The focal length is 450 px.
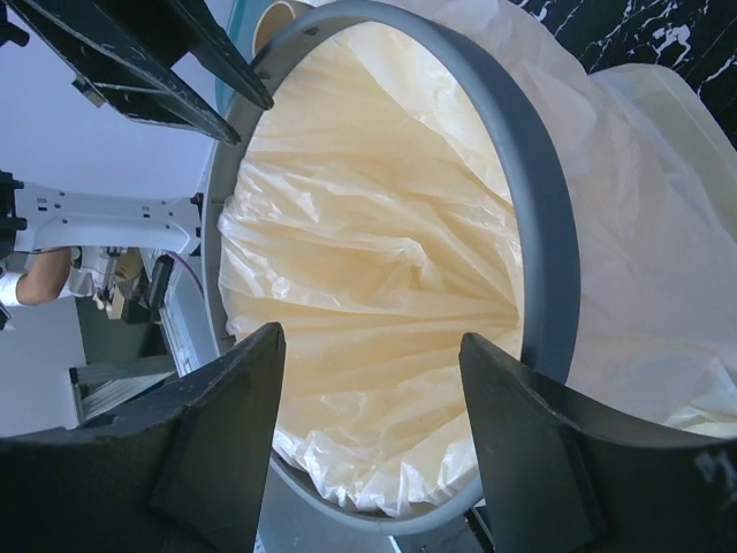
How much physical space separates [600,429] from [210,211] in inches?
11.01

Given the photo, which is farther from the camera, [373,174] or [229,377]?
[373,174]

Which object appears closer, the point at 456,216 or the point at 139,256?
the point at 456,216

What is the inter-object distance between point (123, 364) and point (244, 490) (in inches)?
108.44

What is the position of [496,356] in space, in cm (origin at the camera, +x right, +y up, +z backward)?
(3.2, -1.9, -11.5)

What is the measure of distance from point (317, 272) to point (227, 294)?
63 millimetres

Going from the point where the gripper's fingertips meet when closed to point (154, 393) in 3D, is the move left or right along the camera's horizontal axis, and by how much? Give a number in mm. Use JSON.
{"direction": "left", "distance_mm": 43}

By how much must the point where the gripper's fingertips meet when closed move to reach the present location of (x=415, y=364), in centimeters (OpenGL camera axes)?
(3.2, -4.0, -17.4)

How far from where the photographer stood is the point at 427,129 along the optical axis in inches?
11.58

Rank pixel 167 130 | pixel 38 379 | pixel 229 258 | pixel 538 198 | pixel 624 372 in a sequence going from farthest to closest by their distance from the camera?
1. pixel 38 379
2. pixel 167 130
3. pixel 229 258
4. pixel 624 372
5. pixel 538 198

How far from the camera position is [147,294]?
114.3 centimetres

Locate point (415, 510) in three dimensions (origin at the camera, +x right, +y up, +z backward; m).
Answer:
(0.018, -0.096, -0.187)

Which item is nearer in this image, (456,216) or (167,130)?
(456,216)

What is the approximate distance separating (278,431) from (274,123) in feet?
0.603

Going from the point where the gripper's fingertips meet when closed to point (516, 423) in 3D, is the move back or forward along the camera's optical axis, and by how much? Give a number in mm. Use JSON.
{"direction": "back", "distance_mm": 59}

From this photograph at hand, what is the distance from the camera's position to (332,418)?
261 millimetres

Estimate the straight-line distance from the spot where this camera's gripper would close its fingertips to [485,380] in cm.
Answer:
4.6

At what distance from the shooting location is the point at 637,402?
169mm

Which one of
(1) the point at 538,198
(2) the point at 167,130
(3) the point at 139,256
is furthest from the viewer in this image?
(3) the point at 139,256

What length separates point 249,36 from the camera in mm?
688

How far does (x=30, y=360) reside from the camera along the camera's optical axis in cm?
216.9

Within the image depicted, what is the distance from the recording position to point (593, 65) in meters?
0.369

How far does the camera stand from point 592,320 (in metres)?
0.150

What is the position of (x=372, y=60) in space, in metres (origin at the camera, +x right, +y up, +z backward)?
(0.000, 0.111, -0.225)

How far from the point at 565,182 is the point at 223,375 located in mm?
117

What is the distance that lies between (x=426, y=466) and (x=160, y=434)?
145 mm

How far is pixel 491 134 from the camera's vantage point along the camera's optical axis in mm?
142
